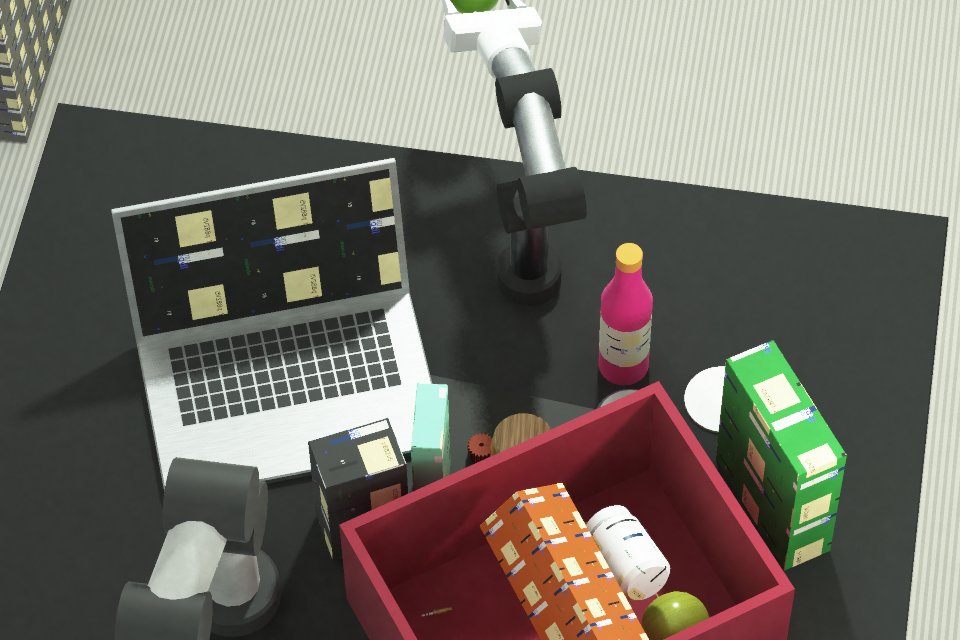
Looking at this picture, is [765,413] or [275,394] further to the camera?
[275,394]

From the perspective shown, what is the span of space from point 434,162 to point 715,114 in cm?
114.3

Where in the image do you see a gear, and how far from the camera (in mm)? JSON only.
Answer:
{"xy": [479, 447], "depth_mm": 3544}

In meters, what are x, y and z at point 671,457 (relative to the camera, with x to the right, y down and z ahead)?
(0.218, 0.156, 3.446)

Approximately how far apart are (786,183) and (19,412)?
1592 mm

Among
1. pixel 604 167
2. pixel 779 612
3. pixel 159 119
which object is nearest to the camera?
pixel 779 612

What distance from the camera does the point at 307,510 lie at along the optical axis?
11.565ft

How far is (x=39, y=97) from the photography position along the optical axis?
15.974 feet

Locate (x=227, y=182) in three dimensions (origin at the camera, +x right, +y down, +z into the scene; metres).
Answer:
(-0.315, -0.172, 3.788)

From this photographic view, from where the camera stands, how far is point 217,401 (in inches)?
141.47

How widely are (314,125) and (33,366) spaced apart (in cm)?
129.1

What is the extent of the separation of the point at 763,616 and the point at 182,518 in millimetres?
636

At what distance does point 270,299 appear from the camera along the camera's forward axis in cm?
363.9

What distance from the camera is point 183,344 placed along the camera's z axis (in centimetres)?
364.0

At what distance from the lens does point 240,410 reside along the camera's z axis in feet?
11.765

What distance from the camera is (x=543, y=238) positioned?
359.9 centimetres

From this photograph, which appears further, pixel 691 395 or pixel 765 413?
pixel 691 395

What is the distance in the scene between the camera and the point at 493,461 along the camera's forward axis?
132.30 inches
